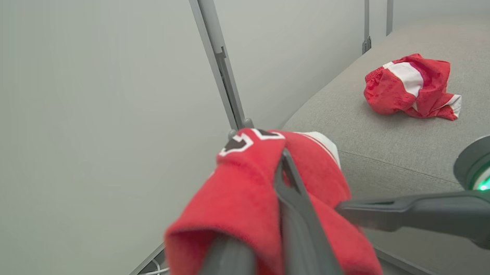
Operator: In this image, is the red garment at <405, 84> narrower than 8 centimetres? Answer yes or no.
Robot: No
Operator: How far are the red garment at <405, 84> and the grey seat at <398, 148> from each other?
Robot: 11.9 centimetres
